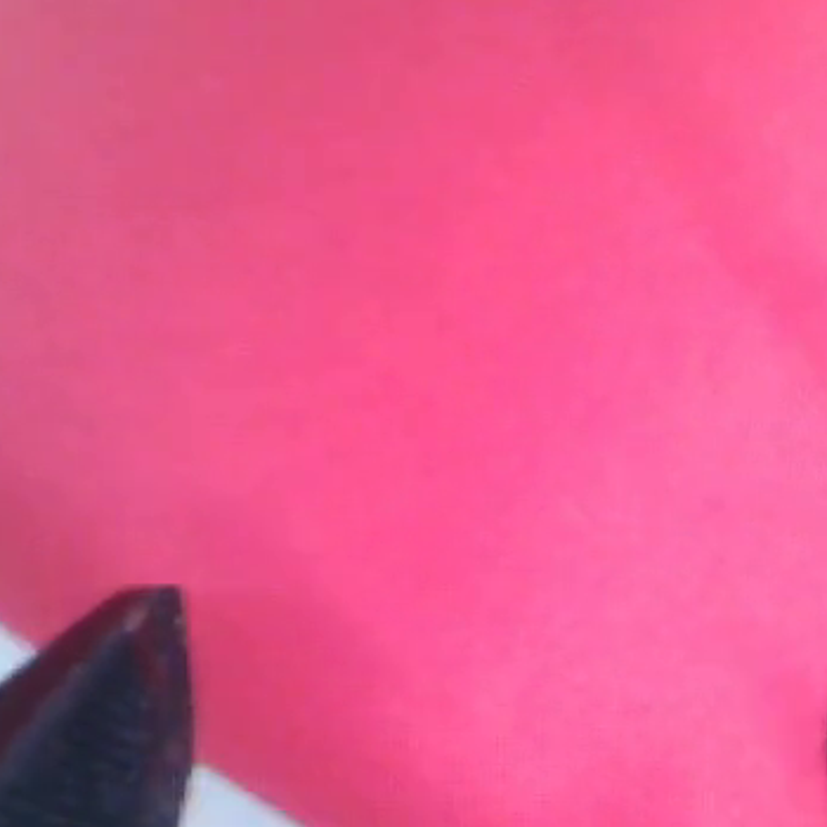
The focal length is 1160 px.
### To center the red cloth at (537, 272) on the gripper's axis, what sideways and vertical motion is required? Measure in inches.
right by 0.1, then up by 1.2

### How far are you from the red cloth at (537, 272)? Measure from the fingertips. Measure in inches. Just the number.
2.1

